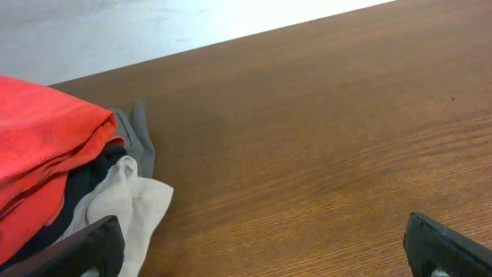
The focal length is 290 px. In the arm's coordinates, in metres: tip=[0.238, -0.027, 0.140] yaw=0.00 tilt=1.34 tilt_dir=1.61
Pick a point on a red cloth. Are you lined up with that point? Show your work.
Red cloth: pixel (45, 131)
Going straight down, the gripper lands: below the picture
Gap right in the picture ≈ -0.141 m
Gap up in the picture ≈ 0.085 m
Picture right, in the arm's axes = (cos(yaw), sin(yaw)) = (cos(0.00), sin(0.00)) = (1.000, 0.000)
Picture up, in the arm's axes = (-sin(yaw), cos(yaw)) = (0.000, 1.000)
Move = gap right * picture right + gap up * picture up = -0.141 * (1.000, 0.000) + 0.085 * (0.000, 1.000) = (-0.141, 0.085) m
New position = tip + move = (0.238, -0.027) + (-0.141, 0.085) = (0.097, 0.058) m
Distance to move = sqrt((-0.141)^2 + 0.085^2) = 0.165 m
Lined up (within 0.02 m)? 0.165 >= 0.02, so no
